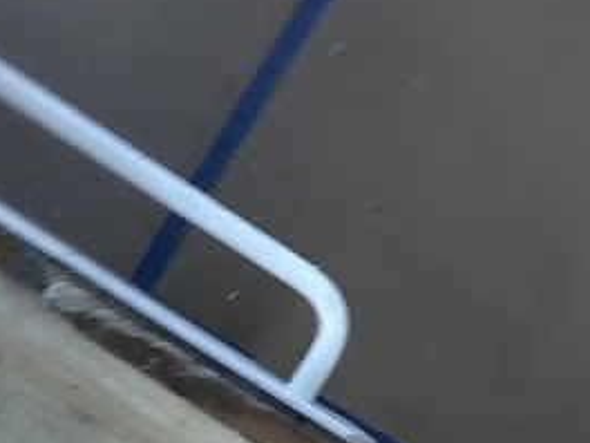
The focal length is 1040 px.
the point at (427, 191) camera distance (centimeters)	41.3
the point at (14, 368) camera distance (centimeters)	31.0
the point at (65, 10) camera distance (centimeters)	43.0
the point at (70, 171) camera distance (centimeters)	42.8
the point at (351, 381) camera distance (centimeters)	41.3
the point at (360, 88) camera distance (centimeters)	41.7
